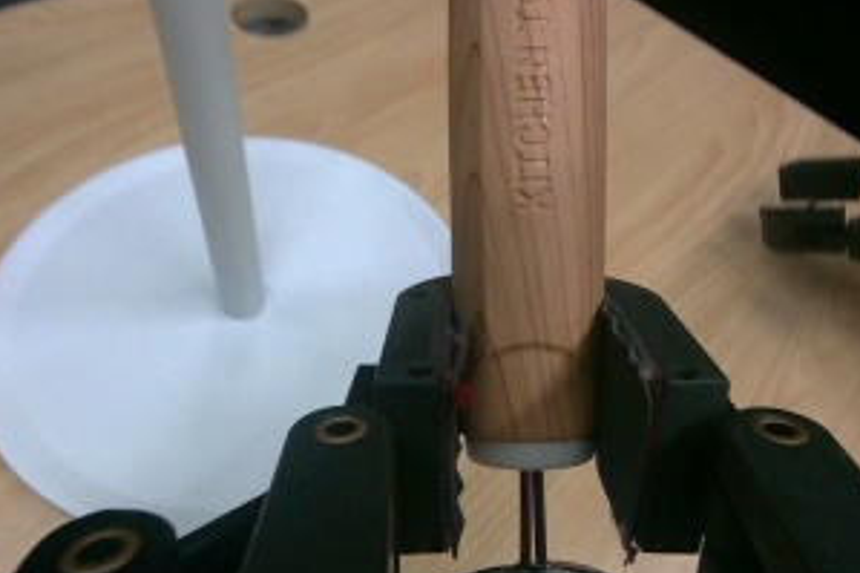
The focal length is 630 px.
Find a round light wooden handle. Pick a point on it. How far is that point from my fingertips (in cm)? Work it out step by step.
Where the fingertips would meet: pixel (521, 322), depth ~ 11.2 cm
Round light wooden handle: pixel (527, 10), depth ~ 9.0 cm
Ahead = object depth - fingertip depth = 9.0 - 11.2 = -2.2 cm
Right of the fingertips ~ -0.1 cm
Down from the fingertips ~ -4.5 cm
Distance = sqrt(ahead**2 + right**2 + down**2) = sqrt((-2.2)**2 + (-0.1)**2 + (-4.5)**2) = 5.0 cm
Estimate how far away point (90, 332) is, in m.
0.260
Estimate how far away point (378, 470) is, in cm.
6.5
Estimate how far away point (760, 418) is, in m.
0.074
